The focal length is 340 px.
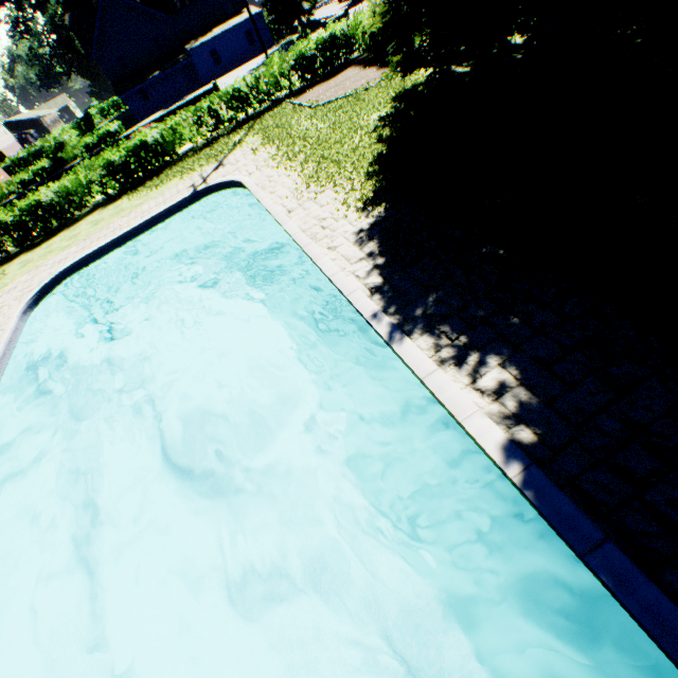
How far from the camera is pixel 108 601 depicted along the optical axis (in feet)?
22.5

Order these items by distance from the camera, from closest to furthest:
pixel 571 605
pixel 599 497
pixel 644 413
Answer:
pixel 599 497 < pixel 644 413 < pixel 571 605

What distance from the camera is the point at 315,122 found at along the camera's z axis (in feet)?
49.9

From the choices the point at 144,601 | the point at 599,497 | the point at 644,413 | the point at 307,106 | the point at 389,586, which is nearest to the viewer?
the point at 599,497

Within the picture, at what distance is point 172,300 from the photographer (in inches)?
612

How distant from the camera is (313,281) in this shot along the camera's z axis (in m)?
11.3

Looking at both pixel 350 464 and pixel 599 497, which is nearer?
pixel 599 497

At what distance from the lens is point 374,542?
5777mm

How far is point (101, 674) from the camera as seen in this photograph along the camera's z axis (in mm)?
5996

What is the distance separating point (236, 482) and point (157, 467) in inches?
107

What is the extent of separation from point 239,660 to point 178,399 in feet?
22.6

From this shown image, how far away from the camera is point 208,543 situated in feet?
22.6

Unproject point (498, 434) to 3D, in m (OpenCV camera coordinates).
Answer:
(1.90, 1.14, 4.04)

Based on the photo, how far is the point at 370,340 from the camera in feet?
24.6

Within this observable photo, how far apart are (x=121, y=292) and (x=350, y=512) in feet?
49.6

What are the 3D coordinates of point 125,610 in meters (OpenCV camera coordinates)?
(-4.16, 5.29, 6.61)

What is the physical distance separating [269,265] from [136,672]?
12203mm

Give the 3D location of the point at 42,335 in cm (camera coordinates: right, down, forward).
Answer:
(-1155, -14, 1323)

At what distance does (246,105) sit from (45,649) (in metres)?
23.9

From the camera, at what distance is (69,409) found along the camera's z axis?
12.3m

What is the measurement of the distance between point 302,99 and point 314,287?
542 inches

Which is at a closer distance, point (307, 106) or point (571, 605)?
point (571, 605)

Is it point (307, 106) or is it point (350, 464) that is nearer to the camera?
point (350, 464)
